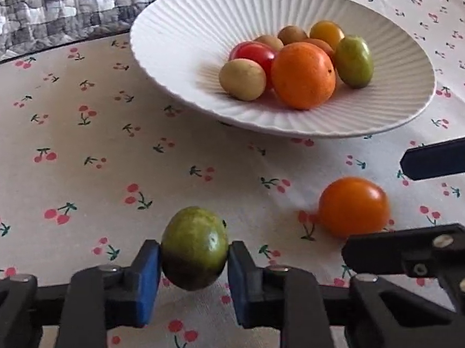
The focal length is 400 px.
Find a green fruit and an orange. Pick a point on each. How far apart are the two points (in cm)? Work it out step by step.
Green fruit: pixel (195, 244), depth: about 14.3 cm
Orange: pixel (303, 71), depth: about 22.6 cm
Gap in the image plane: about 10.3 cm
Depth gap = 22.6 - 14.3 = 8.3 cm
Straight-line distance = sqrt(gap in the image plane^2 + depth gap^2) = sqrt(10.3^2 + 8.3^2) = 13.2 cm
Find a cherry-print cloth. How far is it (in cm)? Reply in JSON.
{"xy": [45, 164], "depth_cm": 22.8}
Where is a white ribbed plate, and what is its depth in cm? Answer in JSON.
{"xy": [183, 37], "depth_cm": 28.5}
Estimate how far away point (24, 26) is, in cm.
30.6
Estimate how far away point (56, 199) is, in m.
0.210
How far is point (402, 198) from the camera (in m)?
0.211
